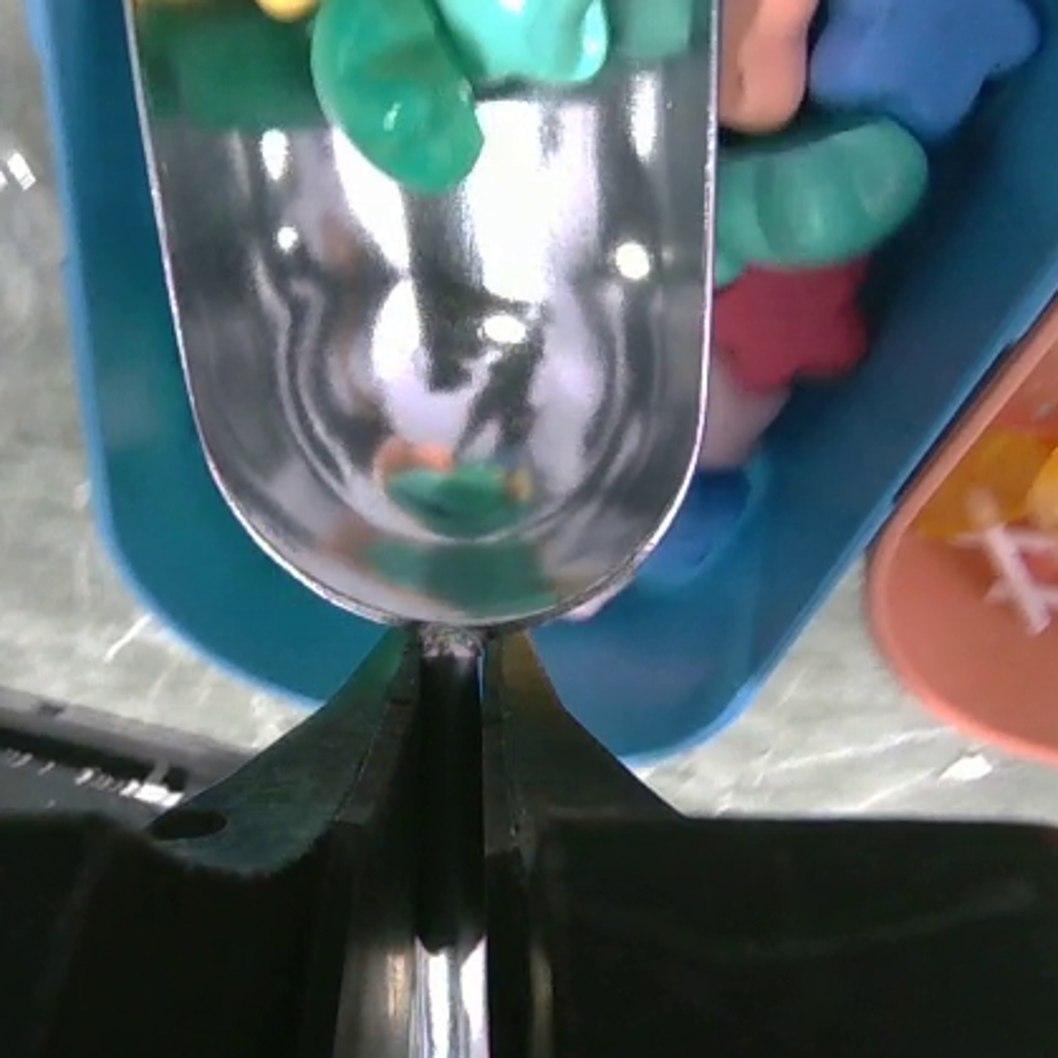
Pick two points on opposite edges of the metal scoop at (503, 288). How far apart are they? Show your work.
True size ≈ 6.0 cm
Edge pixels: (180, 339), (708, 256)
Size in pixels = √((708 − 180)² + (339 − 256)²) = 534 px
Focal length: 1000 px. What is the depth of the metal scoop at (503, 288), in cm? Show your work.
Depth = focal length × true size / size in pixels = 1000 × 6.0 / 534 = 11.2 cm
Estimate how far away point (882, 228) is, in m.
0.113
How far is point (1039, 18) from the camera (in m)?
0.100
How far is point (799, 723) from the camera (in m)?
0.222
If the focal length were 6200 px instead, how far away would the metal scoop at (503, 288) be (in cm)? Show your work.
Depth = focal length × true size / size in pixels = 6200 × 6.0 / 534 = 69.7 cm
